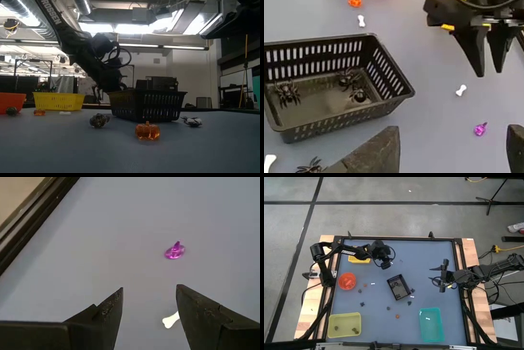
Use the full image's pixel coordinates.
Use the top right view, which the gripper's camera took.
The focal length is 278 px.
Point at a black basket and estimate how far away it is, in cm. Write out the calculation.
Location: (327, 82)
Opposite edges: (319, 38), (345, 126)
Size in pixels = √((345 - 319)² + (126 - 38)²) = 92 px
Physical size ≈ 10.8 cm
Distance = focal length × physical size / size in pixels = 278 × 10.8 / 92 = 32.6 cm
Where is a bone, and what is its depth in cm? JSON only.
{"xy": [460, 91], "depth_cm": 43.5}
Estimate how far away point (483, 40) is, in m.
0.383
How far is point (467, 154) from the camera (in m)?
0.366
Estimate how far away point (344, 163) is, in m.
0.074
